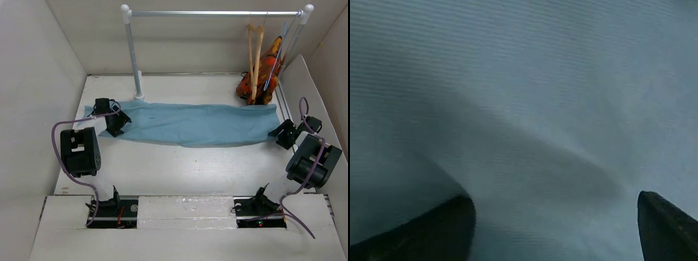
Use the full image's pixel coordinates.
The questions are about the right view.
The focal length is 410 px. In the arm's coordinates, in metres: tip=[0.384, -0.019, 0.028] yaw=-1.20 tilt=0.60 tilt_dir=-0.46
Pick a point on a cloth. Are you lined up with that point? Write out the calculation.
Cloth: pixel (571, 56)
Spot straight below the gripper: (539, 189)
Offset right in the image ≈ 0.013 m
Offset up in the image ≈ 0.050 m
Image right, in the arm's axes = (cos(yaw), sin(yaw)) = (cos(-1.20), sin(-1.20)) = (0.362, -0.932)
Image up, in the arm's axes = (-sin(yaw), cos(yaw)) = (0.932, 0.362)
Move = offset right × image right + offset up × image up = 0.013 × (0.362, -0.932) + 0.050 × (0.932, 0.362) = (0.051, 0.006) m
Target = tip + move = (0.384, -0.019) + (0.051, 0.006) = (0.435, -0.013) m
Distance to move = √(0.051² + 0.006²) = 0.051 m
Lined up (within 0.02 m)? 0.051 ≥ 0.02, so no
